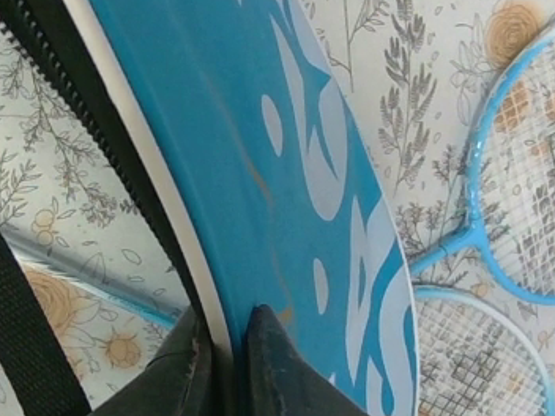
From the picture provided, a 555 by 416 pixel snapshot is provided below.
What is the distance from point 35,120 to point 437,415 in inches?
12.93

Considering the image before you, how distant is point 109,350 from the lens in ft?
1.200

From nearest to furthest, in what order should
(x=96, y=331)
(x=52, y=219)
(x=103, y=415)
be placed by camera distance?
(x=103, y=415) < (x=52, y=219) < (x=96, y=331)

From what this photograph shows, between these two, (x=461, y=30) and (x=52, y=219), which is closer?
(x=52, y=219)

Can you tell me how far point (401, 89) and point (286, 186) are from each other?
0.232 meters

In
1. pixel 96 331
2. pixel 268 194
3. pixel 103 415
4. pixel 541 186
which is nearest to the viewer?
pixel 103 415

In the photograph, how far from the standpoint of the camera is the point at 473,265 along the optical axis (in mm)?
450

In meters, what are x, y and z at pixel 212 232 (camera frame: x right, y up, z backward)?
(-0.012, -0.004, -0.121)

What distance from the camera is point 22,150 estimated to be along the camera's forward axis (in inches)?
12.65

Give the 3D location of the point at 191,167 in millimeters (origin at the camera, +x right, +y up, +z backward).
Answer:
(-15, 7, -119)

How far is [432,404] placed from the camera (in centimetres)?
46.6

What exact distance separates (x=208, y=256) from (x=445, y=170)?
325mm

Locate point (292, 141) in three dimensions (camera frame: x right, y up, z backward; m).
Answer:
(0.004, 0.019, -0.200)

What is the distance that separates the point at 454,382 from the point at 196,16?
388 mm

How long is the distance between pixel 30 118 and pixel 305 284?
0.194 meters

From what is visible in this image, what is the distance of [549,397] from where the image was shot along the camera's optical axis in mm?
509

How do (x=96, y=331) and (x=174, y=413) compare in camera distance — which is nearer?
(x=174, y=413)

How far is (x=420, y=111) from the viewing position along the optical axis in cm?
40.4

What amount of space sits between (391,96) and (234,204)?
274 mm

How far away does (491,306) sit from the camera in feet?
1.504

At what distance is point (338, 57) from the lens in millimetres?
374

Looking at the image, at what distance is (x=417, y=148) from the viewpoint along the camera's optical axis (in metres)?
0.409

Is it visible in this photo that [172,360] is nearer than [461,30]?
Yes
